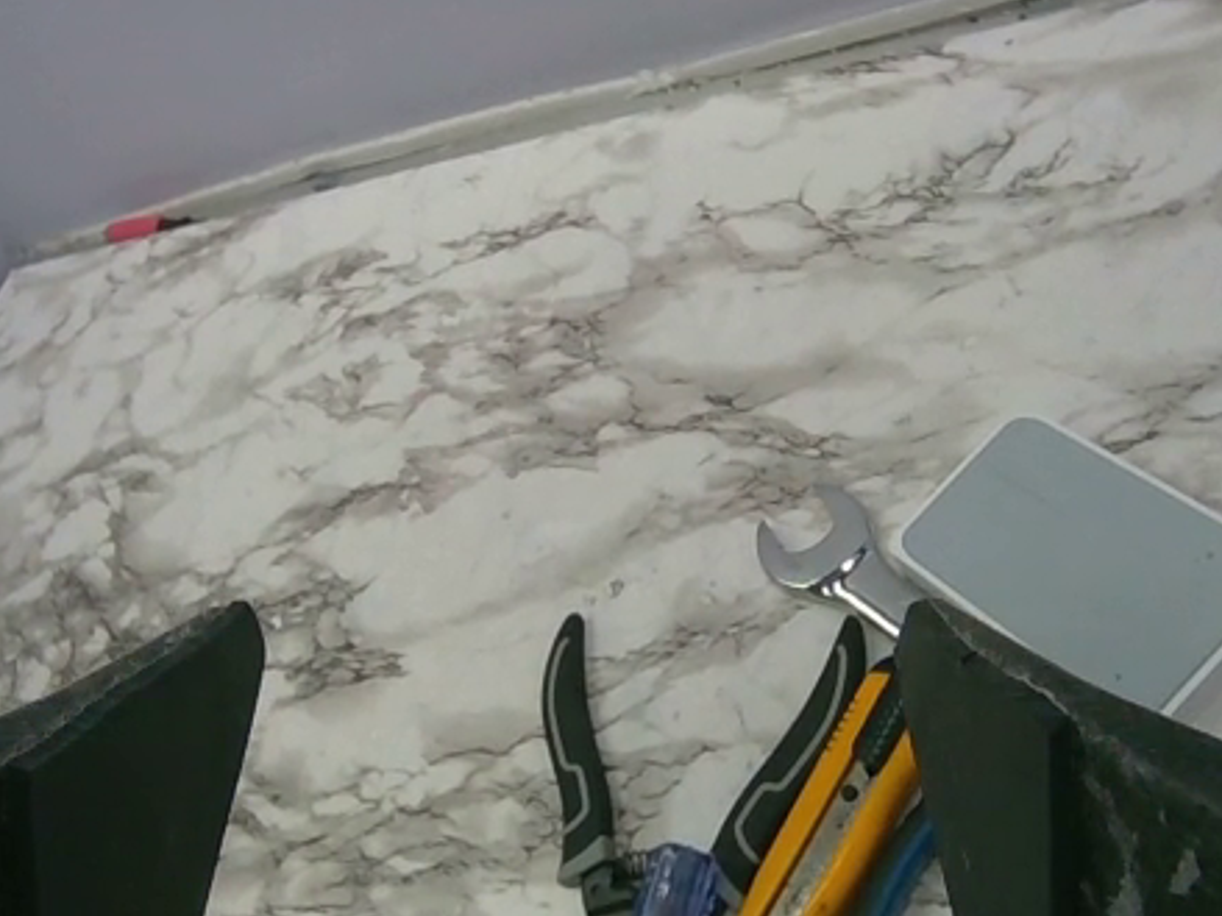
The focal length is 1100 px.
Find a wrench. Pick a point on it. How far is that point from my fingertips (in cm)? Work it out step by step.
Where the fingertips would meet: pixel (575, 627), depth ≈ 14.9 cm
Wrench: pixel (842, 572), depth ≈ 39.3 cm
Ahead = object depth - fingertip depth = 39.3 - 14.9 = 24.4 cm
Right of the fingertips ≈ 8.6 cm
Down from the fingertips ≈ 1.2 cm
Straight-line distance = √(ahead² + right² + down²) = √(24.4² + 8.6² + 1.2²) = 25.9 cm
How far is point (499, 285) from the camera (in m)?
0.58
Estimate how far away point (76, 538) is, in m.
0.65
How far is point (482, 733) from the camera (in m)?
0.44
